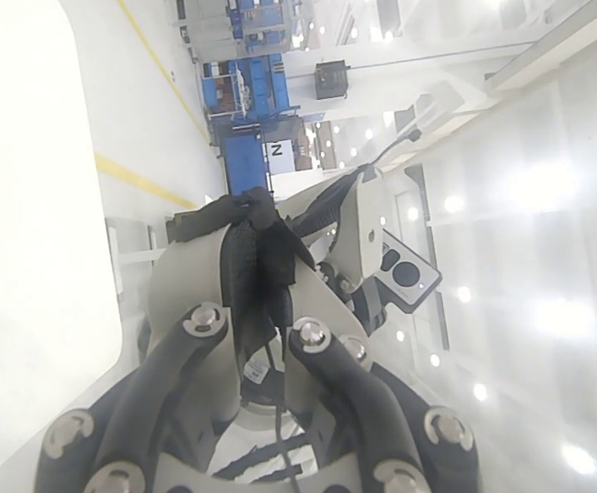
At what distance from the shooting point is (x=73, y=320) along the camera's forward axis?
1.647 ft

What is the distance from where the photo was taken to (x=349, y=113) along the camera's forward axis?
20.906ft

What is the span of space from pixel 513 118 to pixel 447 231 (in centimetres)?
189.4

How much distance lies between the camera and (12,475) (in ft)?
3.815

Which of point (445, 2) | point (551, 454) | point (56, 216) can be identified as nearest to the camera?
point (56, 216)

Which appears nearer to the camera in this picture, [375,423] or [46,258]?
[375,423]

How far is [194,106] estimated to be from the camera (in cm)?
515.4

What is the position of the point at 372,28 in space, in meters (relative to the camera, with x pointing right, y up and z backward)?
(1.188, 3.612, -6.259)

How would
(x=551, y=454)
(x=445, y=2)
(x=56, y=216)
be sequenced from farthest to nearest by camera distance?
(x=445, y=2) > (x=551, y=454) > (x=56, y=216)

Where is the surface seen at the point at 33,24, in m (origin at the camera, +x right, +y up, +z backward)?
(-0.367, 0.306, -0.481)

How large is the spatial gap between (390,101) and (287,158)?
6.233ft

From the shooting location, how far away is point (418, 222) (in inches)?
269.20

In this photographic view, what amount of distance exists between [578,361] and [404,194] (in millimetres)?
3548

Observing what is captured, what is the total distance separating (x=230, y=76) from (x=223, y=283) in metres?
6.335

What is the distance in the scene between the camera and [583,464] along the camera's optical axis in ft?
15.187

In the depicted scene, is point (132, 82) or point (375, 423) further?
point (132, 82)

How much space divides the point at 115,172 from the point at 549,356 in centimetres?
525.8

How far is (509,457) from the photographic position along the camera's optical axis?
214.47 inches

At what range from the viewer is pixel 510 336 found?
17.628ft

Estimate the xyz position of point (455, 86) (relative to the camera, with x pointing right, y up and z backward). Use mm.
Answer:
(2273, 2363, -5707)

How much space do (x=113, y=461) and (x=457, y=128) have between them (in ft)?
22.333

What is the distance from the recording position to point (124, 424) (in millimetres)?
71

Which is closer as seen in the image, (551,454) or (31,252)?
(31,252)
